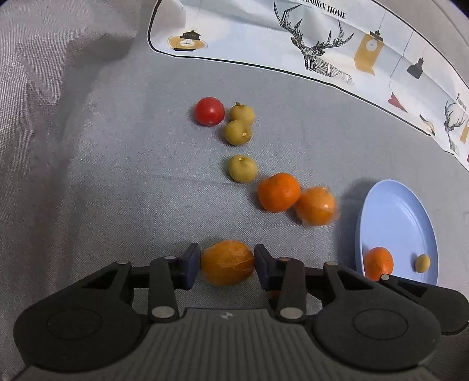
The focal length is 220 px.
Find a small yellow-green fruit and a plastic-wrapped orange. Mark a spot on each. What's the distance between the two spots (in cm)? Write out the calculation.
Small yellow-green fruit: at (241, 167), depth: about 19.3 cm
Plastic-wrapped orange: at (228, 261), depth: about 12.9 cm
Offset across the image: about 6.6 cm
Depth offset = 19.3 - 12.9 = 6.4 cm
Straight-line distance = sqrt(offset across the image^2 + depth offset^2) = sqrt(6.6^2 + 6.4^2) = 9.2 cm
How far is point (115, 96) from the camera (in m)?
0.201
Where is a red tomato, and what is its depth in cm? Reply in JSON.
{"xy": [209, 109], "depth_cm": 21.0}
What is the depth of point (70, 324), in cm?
4.4
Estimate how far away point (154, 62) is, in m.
0.249
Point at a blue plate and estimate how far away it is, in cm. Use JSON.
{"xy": [393, 220], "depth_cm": 23.5}
